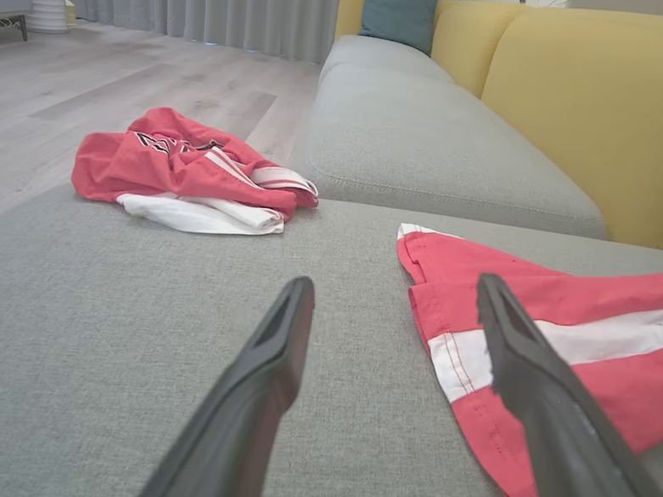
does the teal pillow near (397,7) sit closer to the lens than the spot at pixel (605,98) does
No.

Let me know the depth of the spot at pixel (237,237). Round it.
Roughly 37 centimetres from the viewpoint.

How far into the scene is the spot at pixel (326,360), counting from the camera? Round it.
It's about 26 centimetres away.

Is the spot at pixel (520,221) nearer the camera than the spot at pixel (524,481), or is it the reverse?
The spot at pixel (524,481) sits closer.

